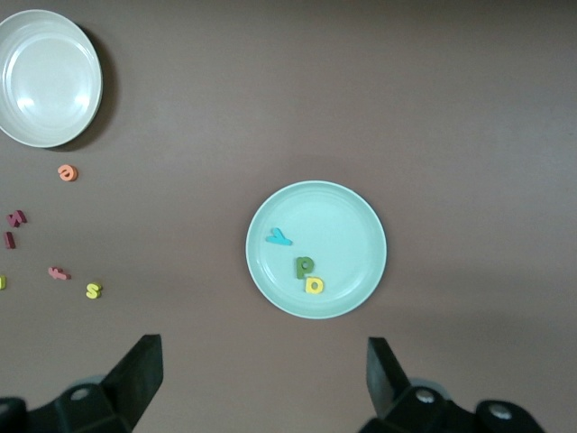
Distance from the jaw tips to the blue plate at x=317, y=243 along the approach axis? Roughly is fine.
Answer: About 350 millimeters, forward only.
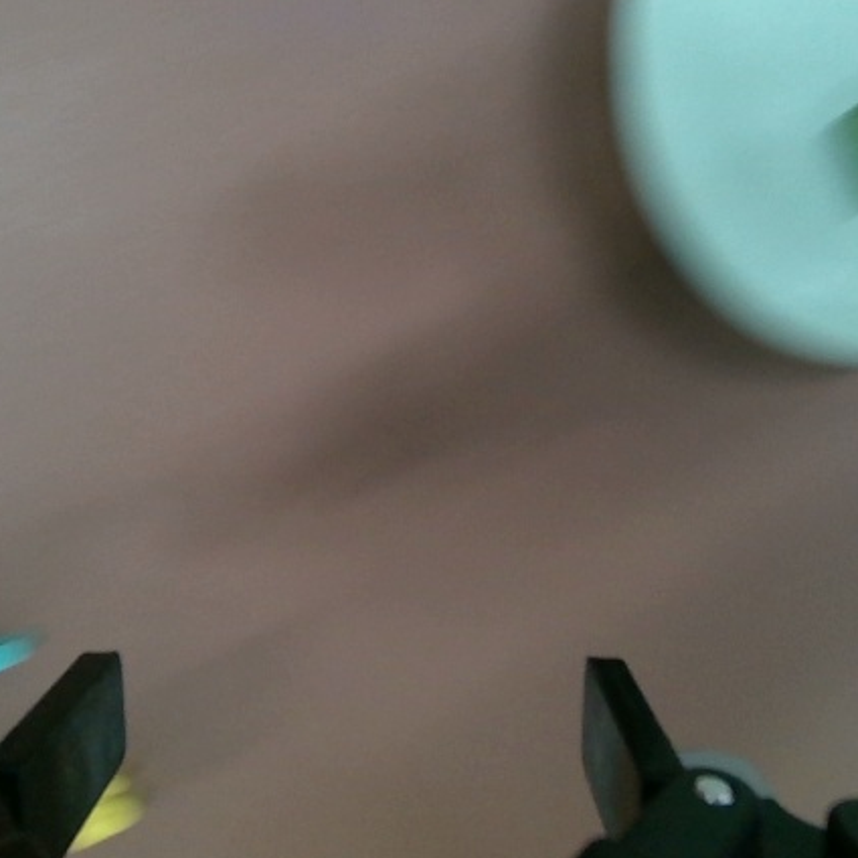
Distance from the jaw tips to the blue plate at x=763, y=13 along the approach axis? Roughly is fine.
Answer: About 86 millimeters, forward only.
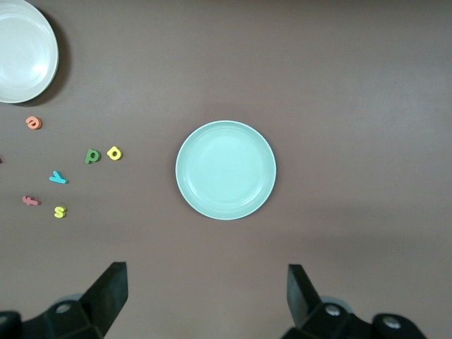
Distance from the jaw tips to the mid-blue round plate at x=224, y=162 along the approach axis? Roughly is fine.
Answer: About 403 millimeters, forward only.
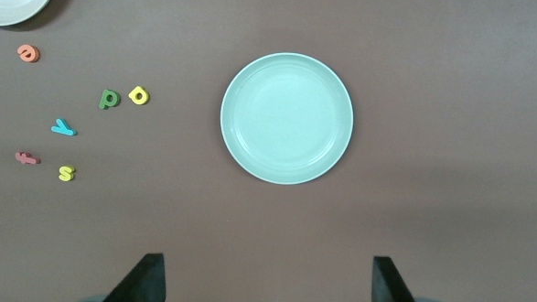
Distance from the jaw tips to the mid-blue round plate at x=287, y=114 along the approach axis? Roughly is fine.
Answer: About 395 millimeters, forward only.
